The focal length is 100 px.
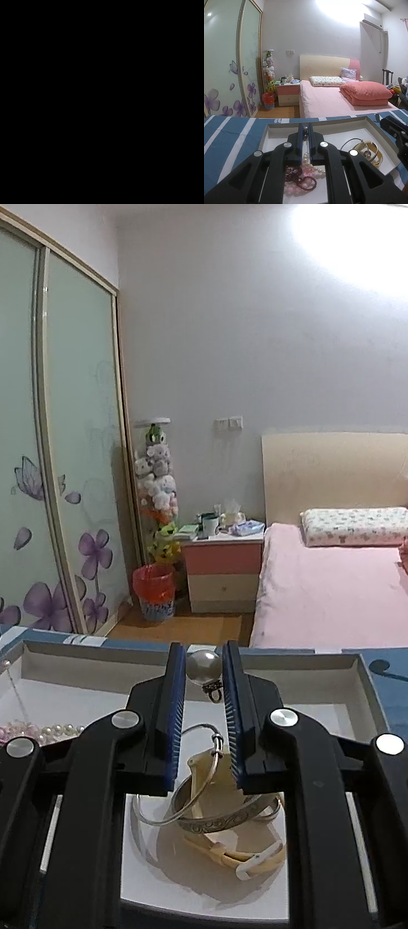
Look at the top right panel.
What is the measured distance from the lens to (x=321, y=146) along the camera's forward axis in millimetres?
75

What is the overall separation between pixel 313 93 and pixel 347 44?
1.591 m

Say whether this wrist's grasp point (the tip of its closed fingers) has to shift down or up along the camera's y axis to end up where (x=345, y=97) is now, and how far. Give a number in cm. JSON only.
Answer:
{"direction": "up", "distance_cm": 10.0}

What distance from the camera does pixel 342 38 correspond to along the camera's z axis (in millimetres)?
1790

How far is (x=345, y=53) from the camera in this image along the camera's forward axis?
194.5 cm

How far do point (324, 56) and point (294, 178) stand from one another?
214.5 cm

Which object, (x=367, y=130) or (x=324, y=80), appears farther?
(x=324, y=80)

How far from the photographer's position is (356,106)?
1081 mm

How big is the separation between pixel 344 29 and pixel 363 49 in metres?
0.713

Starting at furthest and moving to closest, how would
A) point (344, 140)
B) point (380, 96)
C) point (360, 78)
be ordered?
1. point (360, 78)
2. point (380, 96)
3. point (344, 140)

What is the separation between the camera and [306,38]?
1762 mm

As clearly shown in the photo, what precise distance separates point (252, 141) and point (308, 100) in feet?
3.294

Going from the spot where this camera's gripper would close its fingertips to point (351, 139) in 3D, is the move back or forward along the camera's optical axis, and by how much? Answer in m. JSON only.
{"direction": "forward", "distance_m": 0.105}

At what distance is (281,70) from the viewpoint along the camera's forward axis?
200.5 centimetres

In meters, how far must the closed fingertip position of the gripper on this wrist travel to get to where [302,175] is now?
0.104

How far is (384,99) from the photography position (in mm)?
1027

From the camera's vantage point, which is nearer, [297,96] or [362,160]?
[362,160]

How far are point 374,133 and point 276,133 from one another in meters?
0.301

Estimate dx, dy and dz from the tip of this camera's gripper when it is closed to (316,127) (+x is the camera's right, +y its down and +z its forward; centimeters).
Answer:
(3.2, 3.8, 13.7)

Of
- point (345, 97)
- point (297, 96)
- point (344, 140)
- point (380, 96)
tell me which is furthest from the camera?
point (297, 96)

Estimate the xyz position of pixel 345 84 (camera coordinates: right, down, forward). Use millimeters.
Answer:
(591, -254, 1338)

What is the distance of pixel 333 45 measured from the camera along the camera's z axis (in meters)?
1.860

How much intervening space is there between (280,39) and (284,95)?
1.247 m

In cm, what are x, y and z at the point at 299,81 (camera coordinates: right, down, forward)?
(-14.1, -42.9, 195.9)

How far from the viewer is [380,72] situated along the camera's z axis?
7.116ft

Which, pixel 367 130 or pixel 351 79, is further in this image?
pixel 351 79

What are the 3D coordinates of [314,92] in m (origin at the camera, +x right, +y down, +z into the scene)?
(0.127, -0.139, 1.449)
